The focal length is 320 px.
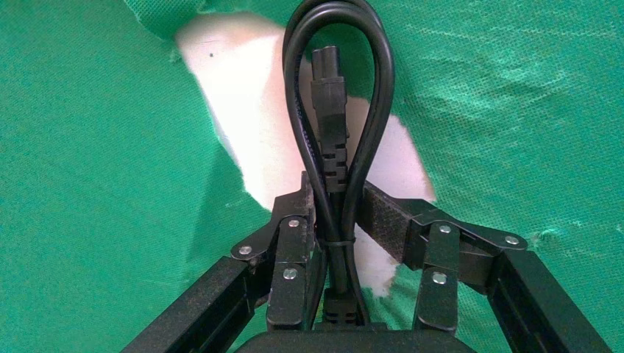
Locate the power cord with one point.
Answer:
(334, 110)

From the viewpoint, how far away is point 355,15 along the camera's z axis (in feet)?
0.379

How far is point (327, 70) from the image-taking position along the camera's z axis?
0.126m

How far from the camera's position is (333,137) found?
13.2 cm

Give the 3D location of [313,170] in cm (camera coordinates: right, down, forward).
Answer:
(0.0, -0.4, 13.5)

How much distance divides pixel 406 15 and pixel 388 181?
0.232 ft

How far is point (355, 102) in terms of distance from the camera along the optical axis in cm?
14.0

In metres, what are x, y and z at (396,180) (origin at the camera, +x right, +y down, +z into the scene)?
(0.039, 0.000, 0.150)

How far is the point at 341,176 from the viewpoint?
0.446 ft

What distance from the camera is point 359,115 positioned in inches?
5.56

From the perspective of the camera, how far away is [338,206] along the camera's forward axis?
0.461ft

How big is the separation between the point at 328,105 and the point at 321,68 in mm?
15

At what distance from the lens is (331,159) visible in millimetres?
135
